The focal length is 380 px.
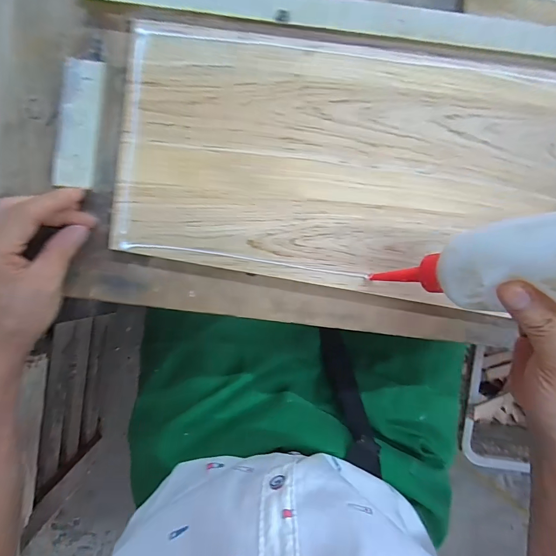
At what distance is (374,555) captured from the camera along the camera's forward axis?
0.202 metres

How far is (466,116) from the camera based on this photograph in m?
0.365

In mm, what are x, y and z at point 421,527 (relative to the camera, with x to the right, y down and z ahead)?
(137, 239, 339)

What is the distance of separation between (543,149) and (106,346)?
3.368 ft

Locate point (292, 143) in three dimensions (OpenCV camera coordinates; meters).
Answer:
(0.013, -0.118, 0.346)

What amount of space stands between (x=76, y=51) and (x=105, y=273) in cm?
18.9

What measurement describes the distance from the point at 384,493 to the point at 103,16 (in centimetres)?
48.5

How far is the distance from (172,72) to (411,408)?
0.401 m

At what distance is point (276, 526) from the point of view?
22.4 cm

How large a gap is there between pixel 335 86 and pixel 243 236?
157mm

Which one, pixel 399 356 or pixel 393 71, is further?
pixel 399 356

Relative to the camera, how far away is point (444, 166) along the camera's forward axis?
357mm

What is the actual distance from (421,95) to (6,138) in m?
0.368

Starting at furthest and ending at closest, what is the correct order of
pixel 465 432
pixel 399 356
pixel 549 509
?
1. pixel 465 432
2. pixel 399 356
3. pixel 549 509

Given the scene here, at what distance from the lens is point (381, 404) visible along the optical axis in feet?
1.309

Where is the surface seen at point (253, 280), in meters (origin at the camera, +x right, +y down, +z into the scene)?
(-0.022, 0.004, 0.341)

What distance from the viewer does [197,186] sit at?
0.334 m

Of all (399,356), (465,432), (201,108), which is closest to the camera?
(201,108)

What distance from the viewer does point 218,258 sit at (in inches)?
13.28

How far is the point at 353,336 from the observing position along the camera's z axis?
1.422ft

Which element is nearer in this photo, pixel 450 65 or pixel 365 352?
pixel 450 65

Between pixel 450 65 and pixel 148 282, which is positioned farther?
pixel 450 65

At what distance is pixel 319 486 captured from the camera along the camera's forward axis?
0.839ft
